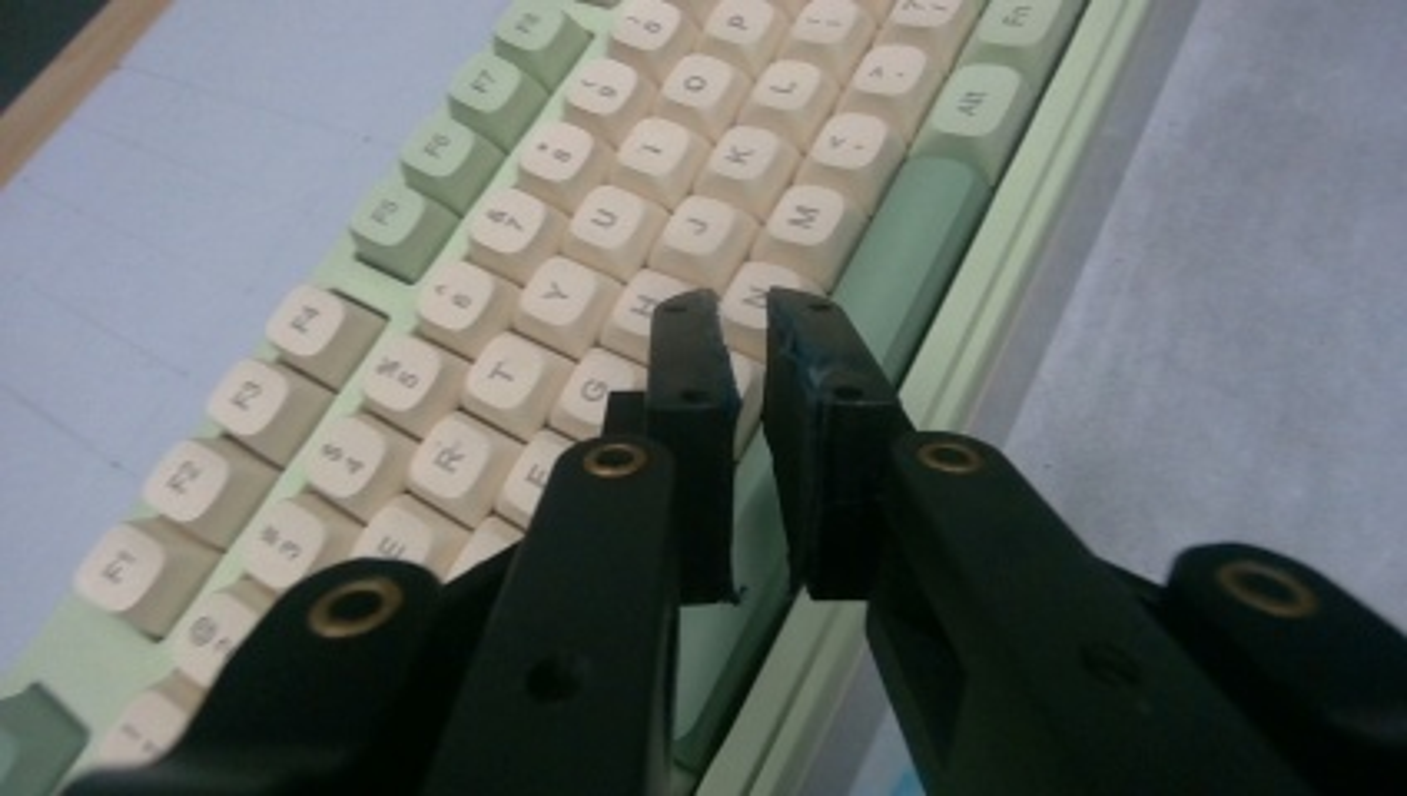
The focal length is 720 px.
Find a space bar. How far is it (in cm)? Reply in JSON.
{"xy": [920, 230], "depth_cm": 13.3}
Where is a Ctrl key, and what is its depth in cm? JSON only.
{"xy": [41, 734], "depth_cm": 12.9}
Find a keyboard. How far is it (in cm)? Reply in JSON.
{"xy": [735, 147], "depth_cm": 14.8}
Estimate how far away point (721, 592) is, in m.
0.087
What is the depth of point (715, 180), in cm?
14.6
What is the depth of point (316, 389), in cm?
14.8
